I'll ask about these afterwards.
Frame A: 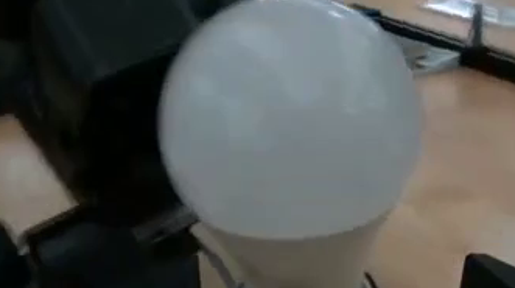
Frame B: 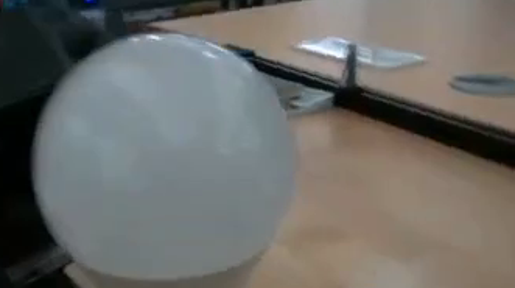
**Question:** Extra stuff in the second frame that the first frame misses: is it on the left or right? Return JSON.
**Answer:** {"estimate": "right"}

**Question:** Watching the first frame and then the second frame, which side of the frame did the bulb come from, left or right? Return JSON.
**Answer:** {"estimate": "right"}

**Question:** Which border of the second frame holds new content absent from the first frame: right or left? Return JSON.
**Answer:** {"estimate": "right"}

